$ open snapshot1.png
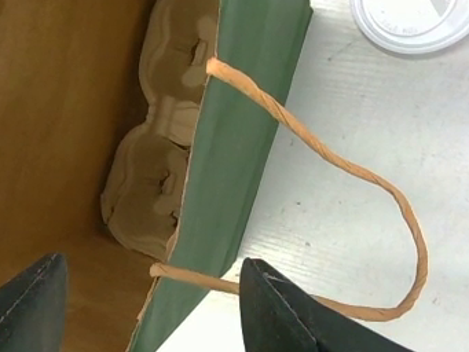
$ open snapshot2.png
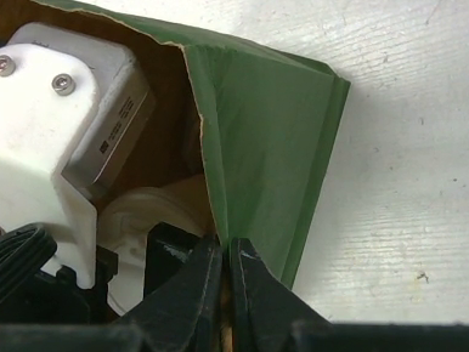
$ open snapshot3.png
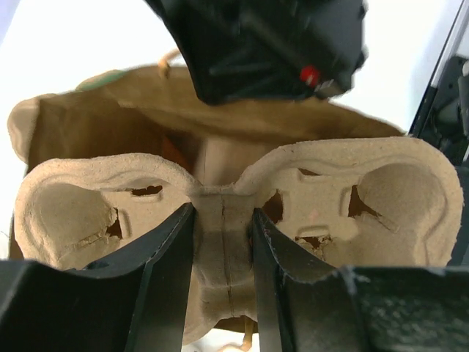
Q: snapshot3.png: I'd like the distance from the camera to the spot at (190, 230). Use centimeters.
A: 12.6
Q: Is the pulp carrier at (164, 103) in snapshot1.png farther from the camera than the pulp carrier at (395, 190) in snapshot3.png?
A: yes
